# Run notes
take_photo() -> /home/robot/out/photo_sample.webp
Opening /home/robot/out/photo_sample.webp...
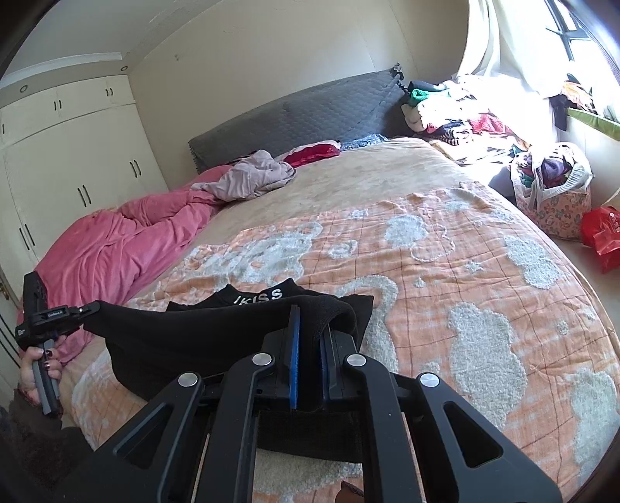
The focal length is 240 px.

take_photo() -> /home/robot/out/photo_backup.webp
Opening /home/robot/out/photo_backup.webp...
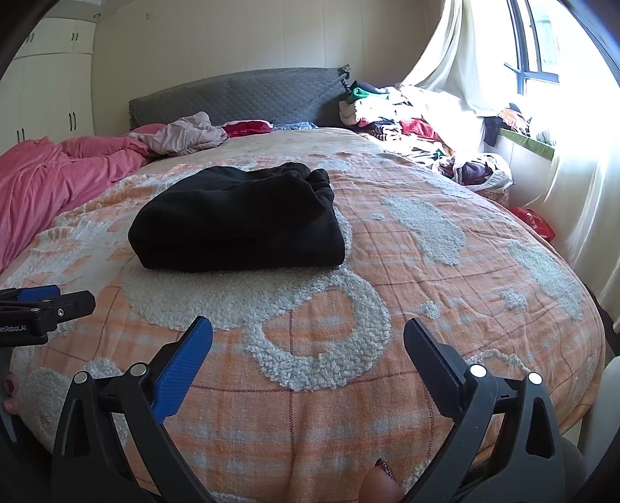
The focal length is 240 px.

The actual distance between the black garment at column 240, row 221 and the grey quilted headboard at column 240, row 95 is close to 7 ft.
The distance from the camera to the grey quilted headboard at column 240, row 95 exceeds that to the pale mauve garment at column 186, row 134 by 2 ft.
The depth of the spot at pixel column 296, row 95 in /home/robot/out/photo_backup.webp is 6 ft.
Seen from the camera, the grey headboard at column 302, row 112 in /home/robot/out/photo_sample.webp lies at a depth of 6 ft.
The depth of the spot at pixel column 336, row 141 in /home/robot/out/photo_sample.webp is 6 ft.
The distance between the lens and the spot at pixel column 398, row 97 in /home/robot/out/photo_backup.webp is 5 ft.
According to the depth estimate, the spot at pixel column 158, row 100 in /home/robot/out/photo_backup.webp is 5 ft from the camera.
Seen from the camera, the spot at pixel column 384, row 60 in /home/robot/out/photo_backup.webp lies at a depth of 6 ft.
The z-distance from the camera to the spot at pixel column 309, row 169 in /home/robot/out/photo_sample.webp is 5 ft.
